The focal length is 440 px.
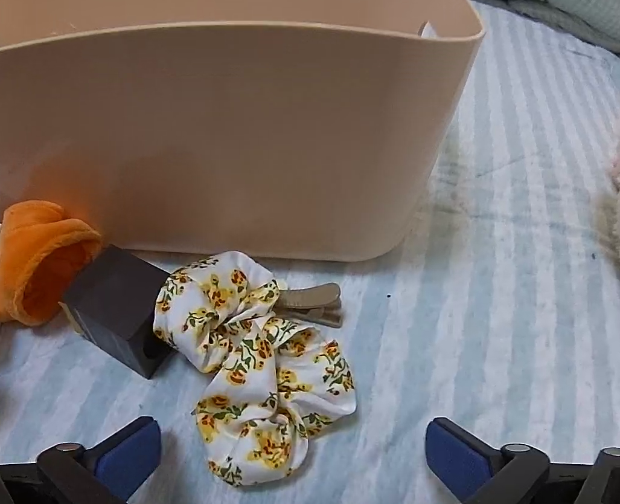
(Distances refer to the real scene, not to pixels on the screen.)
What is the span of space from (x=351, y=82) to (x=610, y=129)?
0.368 m

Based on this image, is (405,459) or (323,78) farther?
(405,459)

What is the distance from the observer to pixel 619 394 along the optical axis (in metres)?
0.175

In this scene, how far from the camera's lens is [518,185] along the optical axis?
0.869 ft

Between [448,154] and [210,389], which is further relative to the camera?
[448,154]

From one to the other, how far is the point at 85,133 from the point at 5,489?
0.398 ft

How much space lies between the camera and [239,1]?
0.913ft

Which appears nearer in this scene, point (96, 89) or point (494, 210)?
point (96, 89)

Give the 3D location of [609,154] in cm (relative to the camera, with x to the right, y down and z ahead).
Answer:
(25.4, -9.3, 32.0)

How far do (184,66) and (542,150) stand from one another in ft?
0.889

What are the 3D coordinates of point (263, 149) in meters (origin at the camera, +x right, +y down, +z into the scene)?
(-0.016, -0.035, 0.152)

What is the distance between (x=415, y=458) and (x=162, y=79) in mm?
158

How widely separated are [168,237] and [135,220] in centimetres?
1.7

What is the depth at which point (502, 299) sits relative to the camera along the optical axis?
206mm

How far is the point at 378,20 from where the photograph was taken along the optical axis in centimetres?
27.2

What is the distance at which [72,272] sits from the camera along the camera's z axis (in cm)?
17.3

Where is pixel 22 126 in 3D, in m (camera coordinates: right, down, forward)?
(-0.105, -0.050, 0.138)

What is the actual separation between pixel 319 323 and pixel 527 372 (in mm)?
97

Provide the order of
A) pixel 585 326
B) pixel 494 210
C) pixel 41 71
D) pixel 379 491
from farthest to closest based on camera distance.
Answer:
pixel 494 210 → pixel 585 326 → pixel 379 491 → pixel 41 71

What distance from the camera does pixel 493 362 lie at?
18.3cm

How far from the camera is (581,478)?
74 millimetres

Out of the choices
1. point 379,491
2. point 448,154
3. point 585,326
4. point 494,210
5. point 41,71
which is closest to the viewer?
point 41,71

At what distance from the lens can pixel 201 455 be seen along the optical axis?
0.148 metres
